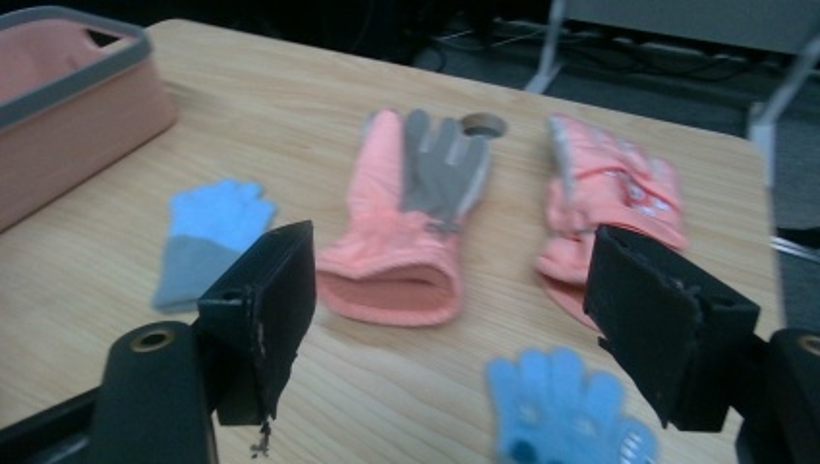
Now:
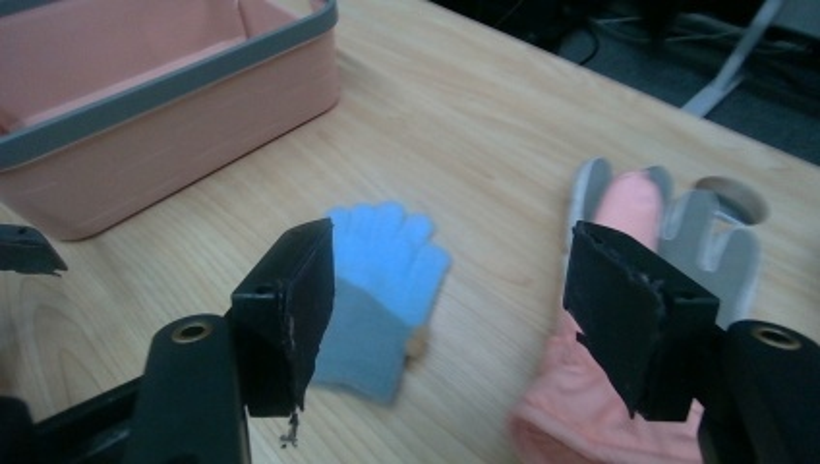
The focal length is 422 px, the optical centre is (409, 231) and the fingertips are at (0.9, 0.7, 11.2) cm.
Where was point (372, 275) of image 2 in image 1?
[210, 228]
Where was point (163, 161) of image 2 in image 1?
[11, 185]
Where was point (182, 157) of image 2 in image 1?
[30, 180]
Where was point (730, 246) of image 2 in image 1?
[469, 150]
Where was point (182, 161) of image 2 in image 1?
[31, 184]
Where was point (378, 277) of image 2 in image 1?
[216, 228]
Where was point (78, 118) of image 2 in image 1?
out of view
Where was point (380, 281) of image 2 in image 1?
[217, 231]
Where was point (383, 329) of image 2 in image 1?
[222, 259]
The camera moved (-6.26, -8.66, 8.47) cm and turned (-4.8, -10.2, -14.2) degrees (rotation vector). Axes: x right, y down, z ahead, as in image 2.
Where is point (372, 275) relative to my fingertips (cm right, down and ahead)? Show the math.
In image 1: (210, 228)
Lens distortion: small
Corrected for the turn = (210, 228) rotated by (4.8, 10.2, 14.2) degrees = (304, 157)
Parallax in y = 157 − 275 = -118 px
Pixels from centre = 157 − 231 = -74 px
Depth = (focal length × move down − pixels from centre × move ahead) / parallax = (422 × (-8.66) − (-74) × 8.47) / (-118) = (-3654.52 − (-626.78)) / (-118) = -3027.74 / (-118) = 25.7 cm
Right of the camera = (x − centre x) × depth / focal length = (372 − 409) × 25.7 / 422 = -2.3 cm
Down from the camera = (y − centre y) × depth / focal length = (275 − 231) × 25.7 / 422 = 2.7 cm
Offset = (right, down, depth) − fingertips = (-2.3, 2.7, 25.7) − (0.9, 0.7, 11.2) = (-3.2, 2.0, 14.5) cm
Between the fingers? no
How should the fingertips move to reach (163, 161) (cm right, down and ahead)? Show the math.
In image 1: (11, 185)
Lens distortion: small
Corrected for the turn = (11, 185) rotated by (4.8, 10.2, 14.2) degrees = (151, 80)
Parallax in y = 80 − 161 = -81 px
Pixels from centre = 80 − 231 = -151 px
Depth = (focal length × move down − pixels from centre × move ahead) / parallax = (422 × (-8.66) − (-151) × 8.47) / (-81) = (-3654.52 − (-1278.97)) / (-81) = -2375.55 / (-81) = 29.3 cm
Right of the camera = (x − centre x) × depth / focal length = (163 − 409) × 29.3 / 422 = -17.1 cm
Down from the camera = (y − centre y) × depth / focal length = (161 − 231) × 29.3 / 422 = -4.9 cm
Offset = (right, down, depth) − fingertips = (-17.1, -4.9, 29.3) − (0.9, 0.7, 11.2) = (-18.0, -5.6, 18.1) cm
Between the fingers? no
